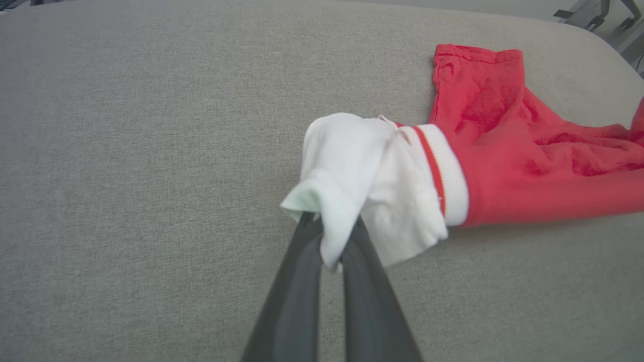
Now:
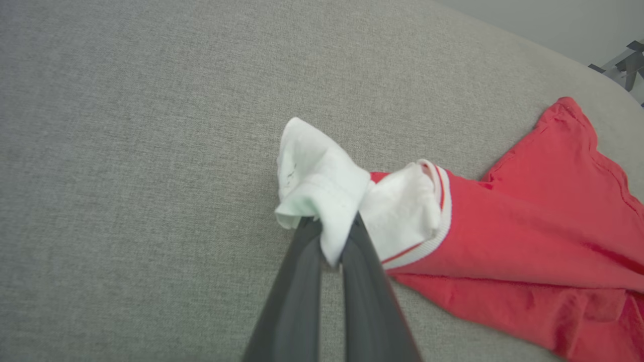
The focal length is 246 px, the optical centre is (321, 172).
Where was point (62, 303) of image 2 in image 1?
out of view
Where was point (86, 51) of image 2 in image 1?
[84, 183]
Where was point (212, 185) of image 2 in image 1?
[226, 277]
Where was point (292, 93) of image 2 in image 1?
[272, 167]
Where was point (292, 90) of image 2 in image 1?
[271, 164]
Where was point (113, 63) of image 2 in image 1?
[111, 187]
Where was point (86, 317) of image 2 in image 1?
out of view
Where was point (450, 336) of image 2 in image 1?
[452, 345]
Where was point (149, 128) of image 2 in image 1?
[160, 241]
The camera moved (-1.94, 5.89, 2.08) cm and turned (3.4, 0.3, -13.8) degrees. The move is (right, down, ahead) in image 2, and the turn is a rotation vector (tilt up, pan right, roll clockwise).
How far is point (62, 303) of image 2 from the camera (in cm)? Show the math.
Same point in image 1: out of view, so can't triangulate
Depth by eye ≈ 11.3 cm
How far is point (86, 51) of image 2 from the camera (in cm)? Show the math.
Same point in image 1: (84, 183)
Lens distortion: too large to triangulate
Depth by eye ≈ 16.2 cm
